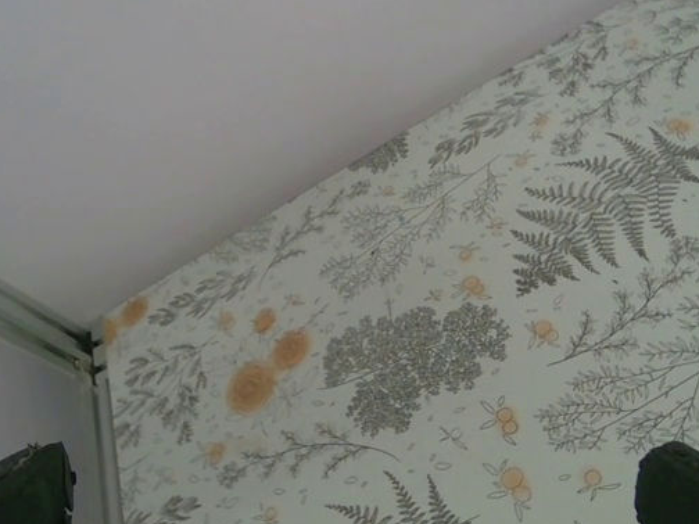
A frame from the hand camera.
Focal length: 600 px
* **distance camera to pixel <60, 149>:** 0.436 meters
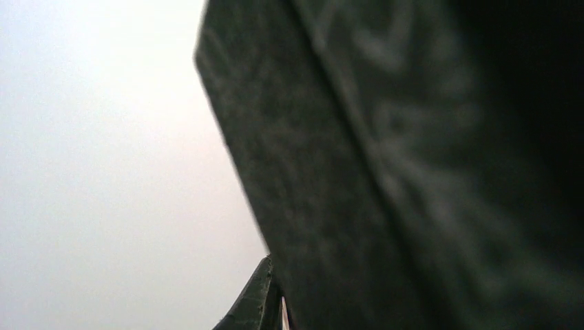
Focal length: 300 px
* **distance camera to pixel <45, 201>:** 0.391 meters
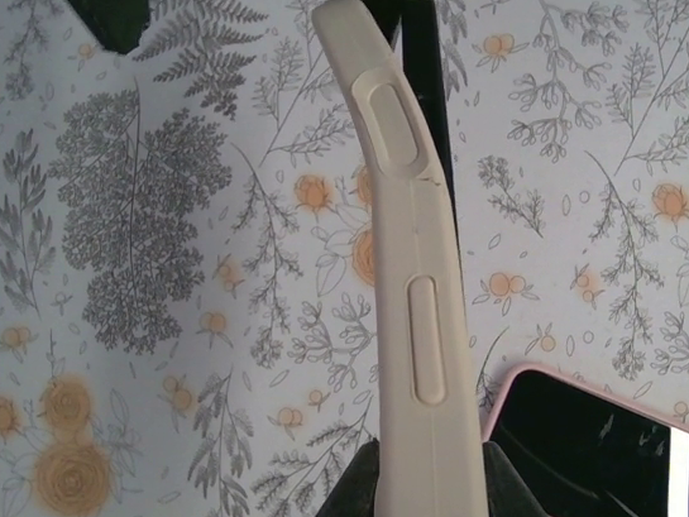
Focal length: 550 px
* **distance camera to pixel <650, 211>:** 0.287 meters
